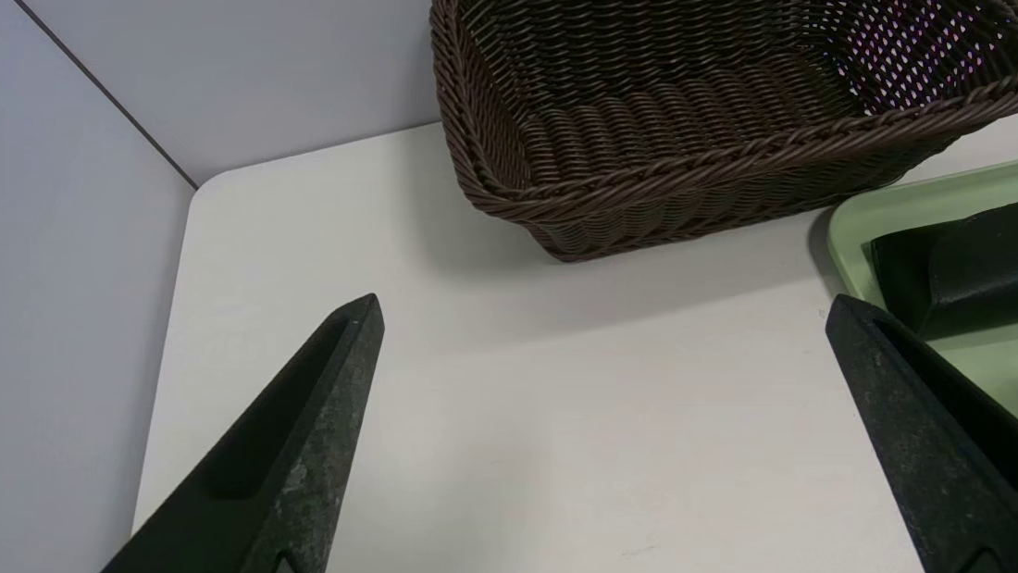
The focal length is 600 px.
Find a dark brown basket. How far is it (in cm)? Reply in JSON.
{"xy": [662, 121], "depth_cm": 41.6}
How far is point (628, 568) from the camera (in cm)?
29.2
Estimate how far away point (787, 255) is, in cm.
36.4
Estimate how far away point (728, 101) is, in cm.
42.0
